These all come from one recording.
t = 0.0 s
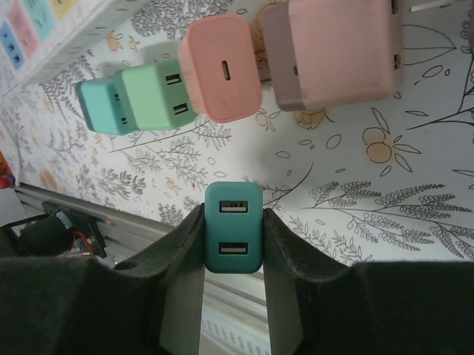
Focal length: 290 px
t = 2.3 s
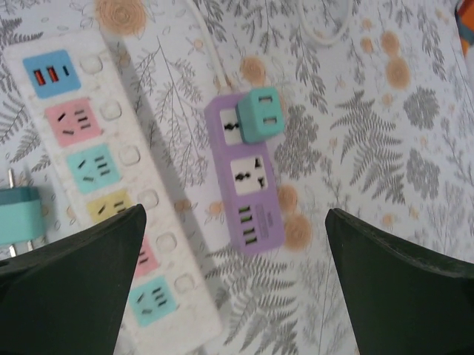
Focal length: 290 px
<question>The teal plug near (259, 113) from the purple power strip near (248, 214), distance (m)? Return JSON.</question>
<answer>{"result_m": 0.101}</answer>
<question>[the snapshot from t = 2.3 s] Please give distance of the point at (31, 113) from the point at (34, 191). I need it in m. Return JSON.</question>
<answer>{"result_m": 0.067}</answer>
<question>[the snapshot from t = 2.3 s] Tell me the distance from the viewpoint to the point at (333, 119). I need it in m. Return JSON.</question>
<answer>{"result_m": 0.351}</answer>
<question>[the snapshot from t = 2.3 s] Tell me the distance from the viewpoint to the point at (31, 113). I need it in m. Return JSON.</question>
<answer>{"result_m": 0.233}</answer>
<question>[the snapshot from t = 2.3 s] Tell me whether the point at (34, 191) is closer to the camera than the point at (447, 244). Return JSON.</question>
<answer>{"result": true}</answer>
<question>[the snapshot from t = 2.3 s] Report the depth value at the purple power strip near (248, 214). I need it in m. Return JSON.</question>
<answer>{"result_m": 0.285}</answer>
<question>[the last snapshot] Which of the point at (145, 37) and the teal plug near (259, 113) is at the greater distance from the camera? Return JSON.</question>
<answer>{"result": "point at (145, 37)"}</answer>
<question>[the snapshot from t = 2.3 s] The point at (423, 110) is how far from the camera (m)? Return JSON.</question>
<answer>{"result_m": 0.393}</answer>
